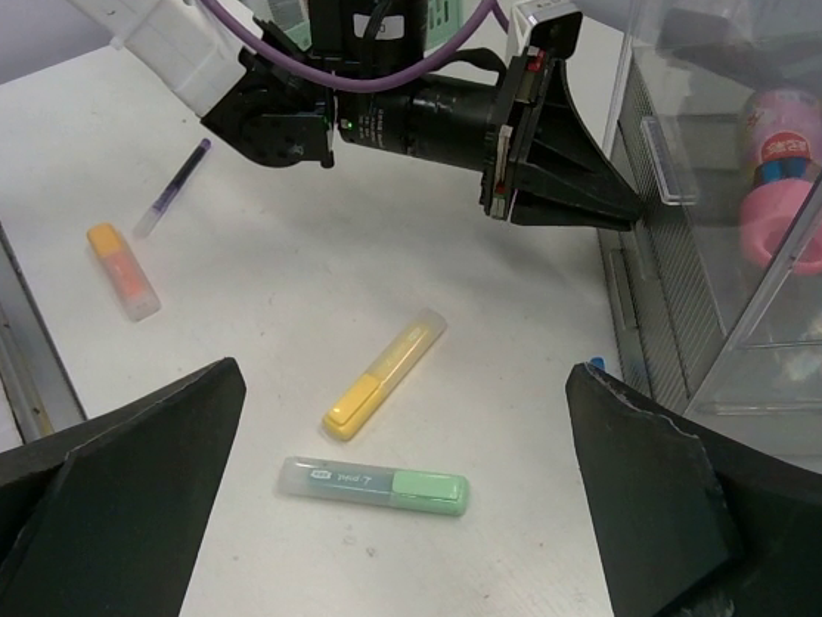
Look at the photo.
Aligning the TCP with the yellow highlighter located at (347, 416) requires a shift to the left.
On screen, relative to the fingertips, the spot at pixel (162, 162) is higher.
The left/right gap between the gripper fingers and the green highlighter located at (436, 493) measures 1.1 cm right.
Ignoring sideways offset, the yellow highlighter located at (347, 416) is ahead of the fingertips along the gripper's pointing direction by 10.4 cm.
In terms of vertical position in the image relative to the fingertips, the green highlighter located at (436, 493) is further down.
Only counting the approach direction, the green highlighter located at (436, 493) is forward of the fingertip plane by 5.3 cm.
